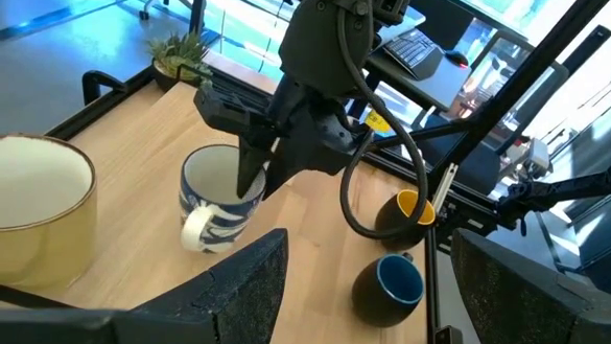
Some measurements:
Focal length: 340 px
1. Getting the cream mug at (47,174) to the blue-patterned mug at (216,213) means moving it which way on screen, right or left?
right
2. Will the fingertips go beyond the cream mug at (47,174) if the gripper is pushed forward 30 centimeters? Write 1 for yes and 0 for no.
1
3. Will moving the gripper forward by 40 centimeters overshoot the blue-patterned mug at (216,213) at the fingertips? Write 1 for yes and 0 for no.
1
